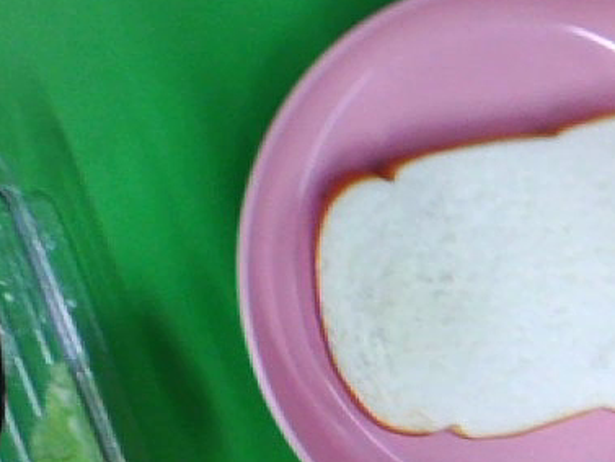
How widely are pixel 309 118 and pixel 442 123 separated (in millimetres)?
53

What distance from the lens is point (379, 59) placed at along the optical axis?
0.288 meters

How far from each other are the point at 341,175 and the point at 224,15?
7.6cm

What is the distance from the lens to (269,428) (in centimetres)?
32.1

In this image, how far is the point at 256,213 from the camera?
0.934ft

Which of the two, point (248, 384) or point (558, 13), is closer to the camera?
point (558, 13)

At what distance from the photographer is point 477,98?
30.1cm

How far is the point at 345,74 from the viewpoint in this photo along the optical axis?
28.4 centimetres

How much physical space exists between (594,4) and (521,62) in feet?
0.110

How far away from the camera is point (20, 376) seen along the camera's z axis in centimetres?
32.1

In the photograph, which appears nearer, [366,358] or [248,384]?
[366,358]

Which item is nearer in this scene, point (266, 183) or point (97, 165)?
point (266, 183)

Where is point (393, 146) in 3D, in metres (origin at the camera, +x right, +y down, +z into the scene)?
(0.033, -0.032, 0.302)

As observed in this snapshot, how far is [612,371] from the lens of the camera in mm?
289

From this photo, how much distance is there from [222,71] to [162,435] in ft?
0.464

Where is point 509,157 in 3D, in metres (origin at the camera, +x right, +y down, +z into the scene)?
(0.072, -0.026, 0.283)

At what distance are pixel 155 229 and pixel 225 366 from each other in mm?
59

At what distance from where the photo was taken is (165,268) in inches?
12.41

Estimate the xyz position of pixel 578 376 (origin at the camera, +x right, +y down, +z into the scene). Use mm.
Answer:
(95, 50, 290)

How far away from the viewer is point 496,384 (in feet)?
0.955

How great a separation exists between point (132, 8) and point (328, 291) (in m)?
0.130
